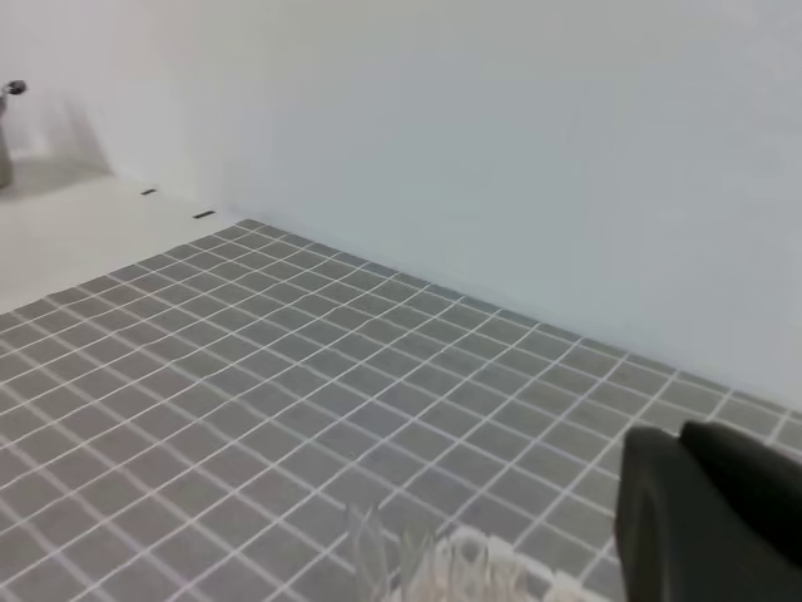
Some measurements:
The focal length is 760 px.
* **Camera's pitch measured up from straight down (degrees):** 63
